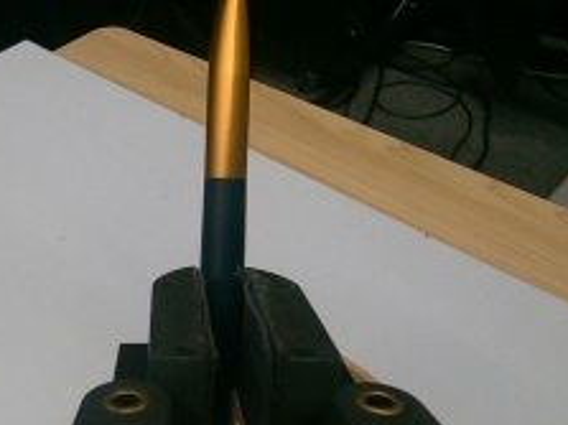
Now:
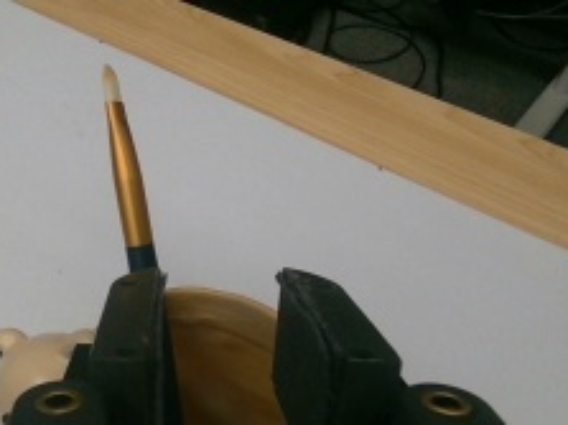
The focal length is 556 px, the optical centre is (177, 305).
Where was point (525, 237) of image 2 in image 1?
[556, 302]
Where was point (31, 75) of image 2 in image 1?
[123, 143]
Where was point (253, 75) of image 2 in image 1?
[313, 147]
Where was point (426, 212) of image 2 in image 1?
[467, 276]
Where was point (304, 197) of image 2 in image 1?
[359, 259]
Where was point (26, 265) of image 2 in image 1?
[121, 308]
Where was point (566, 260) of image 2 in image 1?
out of view
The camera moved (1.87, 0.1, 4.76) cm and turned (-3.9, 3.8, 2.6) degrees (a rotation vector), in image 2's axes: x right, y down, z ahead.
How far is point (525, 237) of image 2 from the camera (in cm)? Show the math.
Match in image 1: (556, 302)
Lens distortion: small
Corrected for the turn = (556, 302) rotated by (3.9, -3.8, -2.6) degrees = (504, 249)
Parallax in x = 504 - 525 = -21 px
Pixels from centre = 504 - 177 = 327 px
Depth = (focal length × move right - pixels from centre × move ahead) / parallax = (556 × 1.87 - 327 × 4.76) / (-21) = (1039.72 - 1556.52) / (-21) = -516.8 / (-21) = 24.6 cm
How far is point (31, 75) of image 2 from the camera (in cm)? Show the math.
Match in image 1: (123, 143)
Lens distortion: small
Corrected for the turn = (123, 143) rotated by (3.9, -3.8, -2.6) degrees = (75, 103)
Parallax in x = 75 - 31 = 44 px
Pixels from centre = 75 - 177 = -102 px
Depth = (focal length × move right - pixels from centre × move ahead) / parallax = (556 × 1.87 - (-102) × 4.76) / 44 = (1039.72 - (-485.52)) / 44 = 1525.24 / 44 = 34.7 cm
